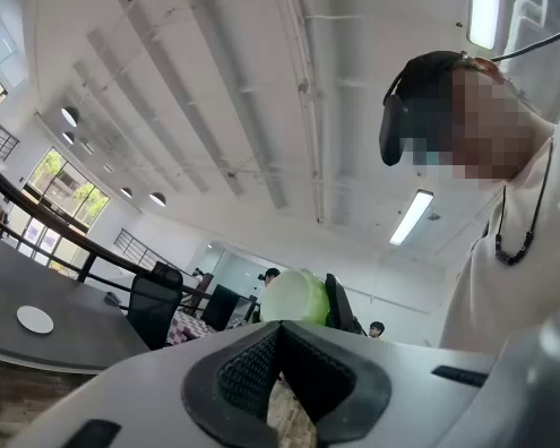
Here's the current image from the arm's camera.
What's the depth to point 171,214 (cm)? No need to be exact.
It's 559 centimetres away.
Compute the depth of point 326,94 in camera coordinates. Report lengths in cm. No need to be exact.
Around 159 centimetres.
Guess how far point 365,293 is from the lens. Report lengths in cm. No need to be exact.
Close to 284 centimetres.
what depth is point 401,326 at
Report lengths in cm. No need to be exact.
The camera is 238 centimetres from point 401,326.
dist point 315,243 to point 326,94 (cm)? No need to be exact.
My estimate is 284 centimetres.
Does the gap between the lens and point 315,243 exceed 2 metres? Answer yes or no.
Yes.
